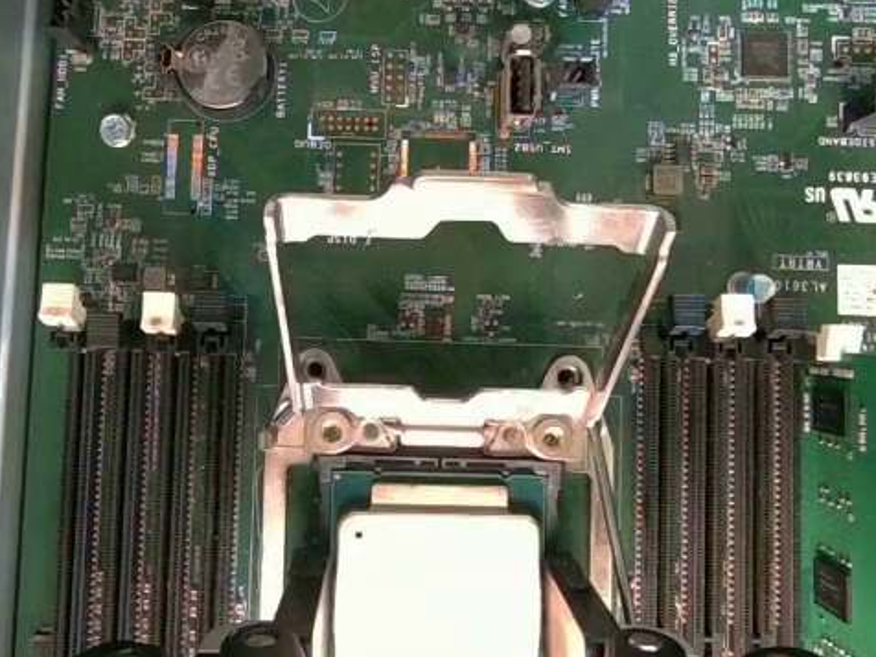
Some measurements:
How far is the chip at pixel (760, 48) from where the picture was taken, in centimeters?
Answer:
16.5 centimeters
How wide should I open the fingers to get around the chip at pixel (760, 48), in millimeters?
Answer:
11 millimeters
